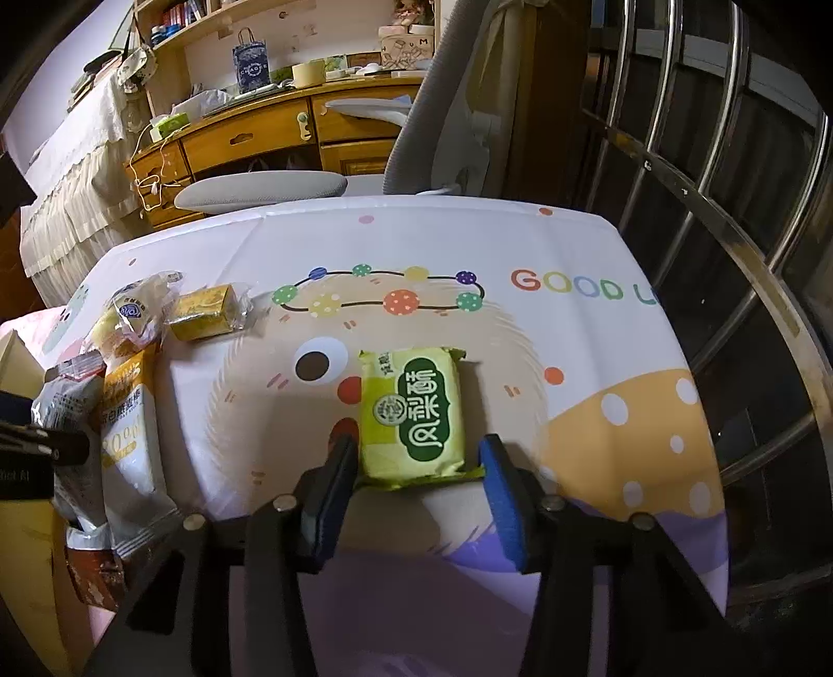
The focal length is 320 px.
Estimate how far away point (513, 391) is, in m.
0.144
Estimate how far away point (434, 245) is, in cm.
21.2
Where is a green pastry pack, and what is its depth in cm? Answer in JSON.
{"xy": [412, 417], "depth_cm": 12.0}
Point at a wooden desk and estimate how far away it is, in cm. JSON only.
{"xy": [250, 138], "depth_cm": 68.8}
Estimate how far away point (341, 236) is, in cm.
22.3
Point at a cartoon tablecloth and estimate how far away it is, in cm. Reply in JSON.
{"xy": [469, 245], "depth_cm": 21.2}
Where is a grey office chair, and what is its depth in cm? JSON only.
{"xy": [292, 185], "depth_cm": 28.0}
